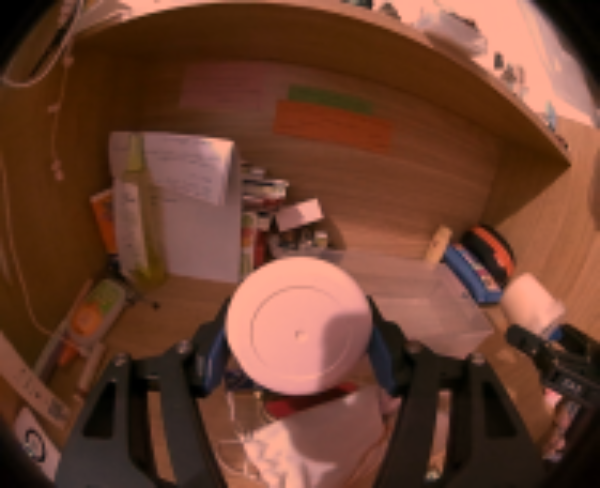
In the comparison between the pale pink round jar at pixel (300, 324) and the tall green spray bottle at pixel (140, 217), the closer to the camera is the pale pink round jar.
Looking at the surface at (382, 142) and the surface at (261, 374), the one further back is the surface at (382, 142).
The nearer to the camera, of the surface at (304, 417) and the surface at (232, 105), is the surface at (304, 417).
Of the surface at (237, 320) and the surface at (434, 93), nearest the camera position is the surface at (237, 320).
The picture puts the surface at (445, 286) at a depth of 0.332m.
